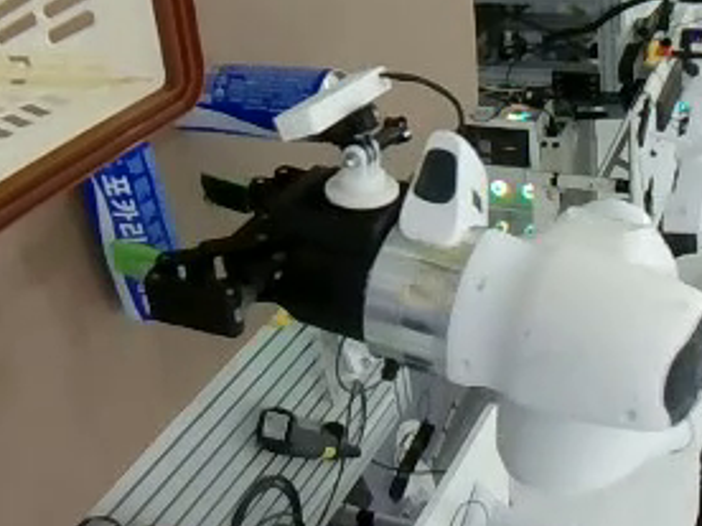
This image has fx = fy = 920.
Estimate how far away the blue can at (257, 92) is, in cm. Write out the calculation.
Actual span ≈ 4.9 cm
Endpoints: (256, 136), (259, 68)
Span in pixels = √((259 - 256)² + (136 - 68)²) = 68 px
Depth = focal length · actual span / span in pixels = 920 · 4.9 / 68 = 66.3 cm
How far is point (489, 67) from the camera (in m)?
3.026
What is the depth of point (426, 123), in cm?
107.3
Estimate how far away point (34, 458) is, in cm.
57.9
